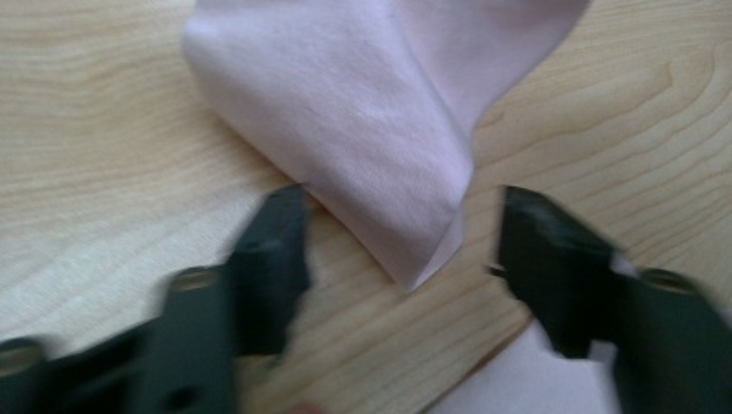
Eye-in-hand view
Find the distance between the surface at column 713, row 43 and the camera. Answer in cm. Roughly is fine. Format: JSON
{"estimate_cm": 24}
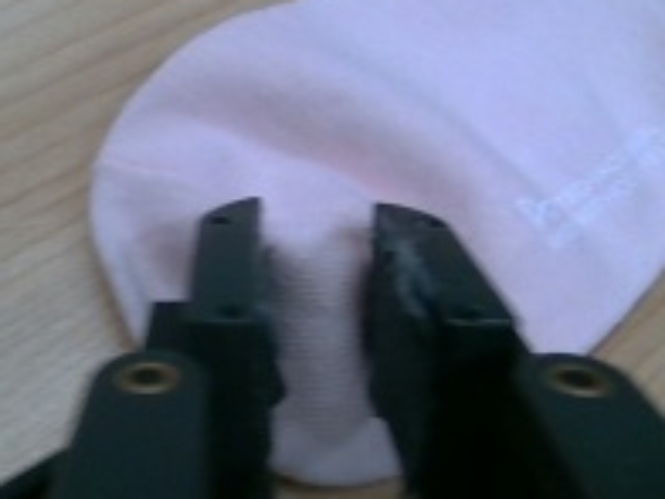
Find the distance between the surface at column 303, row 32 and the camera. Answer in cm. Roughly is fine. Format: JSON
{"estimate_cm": 13}
